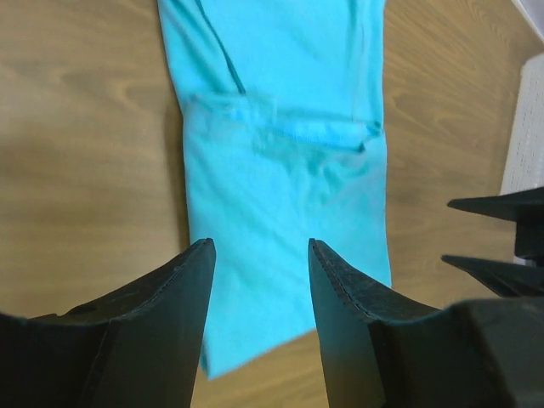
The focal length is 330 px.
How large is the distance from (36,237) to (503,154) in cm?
71.8

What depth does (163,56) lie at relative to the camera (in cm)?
23.0

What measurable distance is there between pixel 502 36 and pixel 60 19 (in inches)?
24.95

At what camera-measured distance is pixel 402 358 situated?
51 mm

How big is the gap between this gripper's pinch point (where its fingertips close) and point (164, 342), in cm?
7.3

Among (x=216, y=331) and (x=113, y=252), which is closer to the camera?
(x=113, y=252)

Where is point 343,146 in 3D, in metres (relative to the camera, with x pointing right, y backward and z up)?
(0.068, -0.327, 0.061)

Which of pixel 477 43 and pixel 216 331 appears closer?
pixel 216 331

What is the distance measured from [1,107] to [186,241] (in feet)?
0.462

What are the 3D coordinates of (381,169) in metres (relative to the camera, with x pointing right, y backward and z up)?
(0.118, -0.368, 0.043)

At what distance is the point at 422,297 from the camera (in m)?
0.509

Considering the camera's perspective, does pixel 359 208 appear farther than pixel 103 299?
Yes

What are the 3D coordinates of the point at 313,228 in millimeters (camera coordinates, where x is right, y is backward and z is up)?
(37, -320, -19)

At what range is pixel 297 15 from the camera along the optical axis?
0.275m

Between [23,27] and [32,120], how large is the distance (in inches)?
1.96

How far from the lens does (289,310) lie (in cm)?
30.4

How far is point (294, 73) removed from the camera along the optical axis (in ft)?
0.934

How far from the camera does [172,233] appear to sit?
0.253 meters

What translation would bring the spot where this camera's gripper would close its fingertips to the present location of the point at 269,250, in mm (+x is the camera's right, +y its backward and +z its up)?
(1, -139, -20)

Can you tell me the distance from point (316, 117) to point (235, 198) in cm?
10.9

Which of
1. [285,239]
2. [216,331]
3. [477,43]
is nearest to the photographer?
[216,331]

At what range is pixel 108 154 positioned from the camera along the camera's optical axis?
8.61 inches

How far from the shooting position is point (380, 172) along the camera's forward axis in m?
0.367

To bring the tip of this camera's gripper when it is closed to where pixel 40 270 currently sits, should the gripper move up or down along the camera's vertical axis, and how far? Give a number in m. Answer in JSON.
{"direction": "down", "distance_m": 0.022}

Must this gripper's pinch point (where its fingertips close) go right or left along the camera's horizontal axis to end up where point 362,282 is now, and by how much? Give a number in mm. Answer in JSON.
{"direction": "right", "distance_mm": 31}

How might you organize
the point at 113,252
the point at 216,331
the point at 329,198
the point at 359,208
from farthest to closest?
the point at 359,208
the point at 329,198
the point at 216,331
the point at 113,252

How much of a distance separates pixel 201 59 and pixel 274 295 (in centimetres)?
19.8
